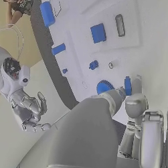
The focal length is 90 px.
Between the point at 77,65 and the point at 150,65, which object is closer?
the point at 150,65

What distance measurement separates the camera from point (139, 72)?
4.74 inches

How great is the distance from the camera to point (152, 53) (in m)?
0.092

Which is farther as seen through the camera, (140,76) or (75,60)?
(75,60)

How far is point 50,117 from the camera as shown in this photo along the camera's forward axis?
169.0cm

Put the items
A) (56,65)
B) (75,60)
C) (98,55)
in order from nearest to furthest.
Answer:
(98,55), (75,60), (56,65)

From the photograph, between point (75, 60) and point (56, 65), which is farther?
point (56, 65)

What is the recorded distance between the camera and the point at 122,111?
0.194m

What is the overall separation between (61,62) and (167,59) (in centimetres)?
31.0

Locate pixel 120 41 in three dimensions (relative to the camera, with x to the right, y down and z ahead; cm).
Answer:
(4.9, -5.1, 12.3)

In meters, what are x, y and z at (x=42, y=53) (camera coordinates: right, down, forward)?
(-0.268, -0.158, 0.571)

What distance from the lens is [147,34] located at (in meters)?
0.089

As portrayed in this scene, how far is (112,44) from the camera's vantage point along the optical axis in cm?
13.7

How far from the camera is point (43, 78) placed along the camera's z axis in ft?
4.983

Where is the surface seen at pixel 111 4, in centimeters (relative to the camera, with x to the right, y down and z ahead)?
(3.0, -9.1, 11.1)

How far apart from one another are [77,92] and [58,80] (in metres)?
0.197

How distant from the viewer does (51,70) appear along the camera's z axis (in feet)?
1.778

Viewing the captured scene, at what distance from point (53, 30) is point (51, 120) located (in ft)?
5.459

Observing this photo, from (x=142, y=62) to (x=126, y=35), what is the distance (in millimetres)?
37

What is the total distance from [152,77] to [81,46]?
0.162 metres

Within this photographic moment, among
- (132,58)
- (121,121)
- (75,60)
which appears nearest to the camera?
(132,58)

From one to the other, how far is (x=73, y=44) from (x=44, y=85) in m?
1.450

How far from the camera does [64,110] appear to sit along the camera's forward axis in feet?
6.206
